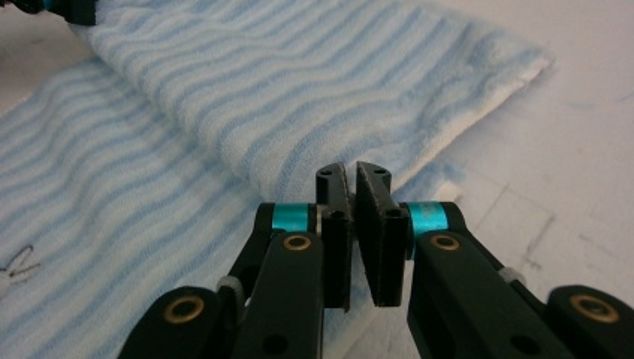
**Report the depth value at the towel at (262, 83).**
approx. 17.6 cm

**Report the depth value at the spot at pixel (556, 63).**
approx. 17.3 cm

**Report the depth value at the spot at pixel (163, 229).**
approx. 14.8 cm

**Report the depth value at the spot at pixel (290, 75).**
approx. 18.0 cm

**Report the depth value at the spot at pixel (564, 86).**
approx. 16.4 cm

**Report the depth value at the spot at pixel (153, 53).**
approx. 20.2 cm

